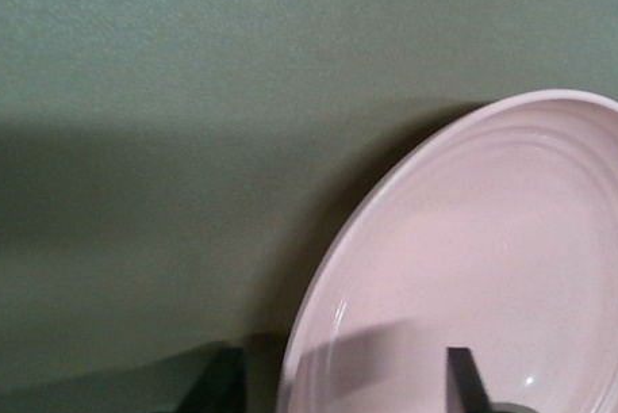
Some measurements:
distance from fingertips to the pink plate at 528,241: 3.6 inches.
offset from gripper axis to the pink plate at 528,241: 2.8 inches right; 1.2 inches up.
